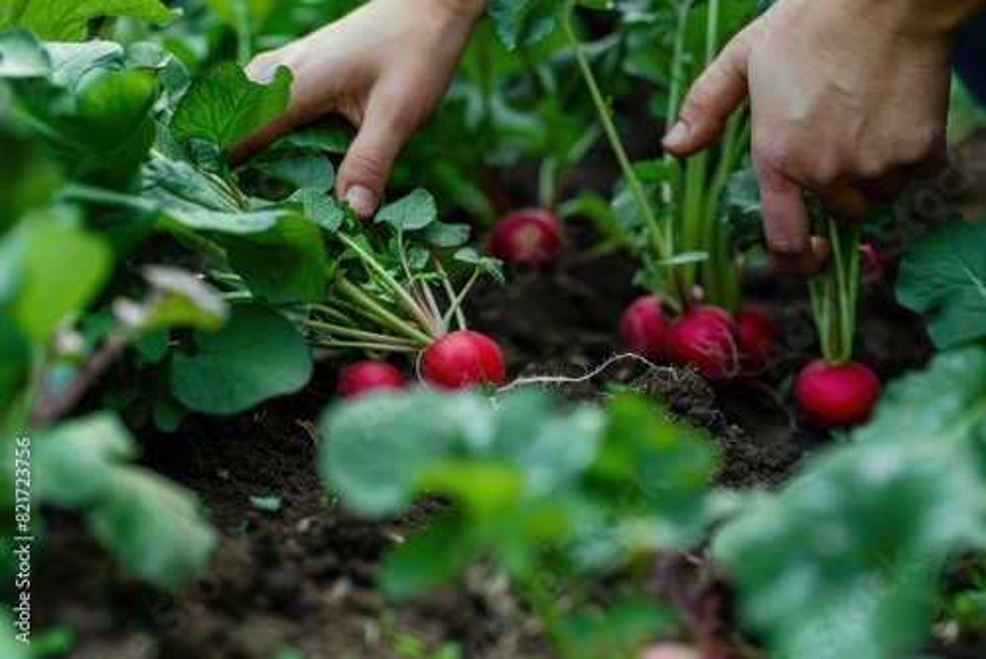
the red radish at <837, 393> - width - 3.2cm.
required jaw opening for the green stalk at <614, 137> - 0.4cm.
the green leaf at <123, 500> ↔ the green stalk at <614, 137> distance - 32.0cm.
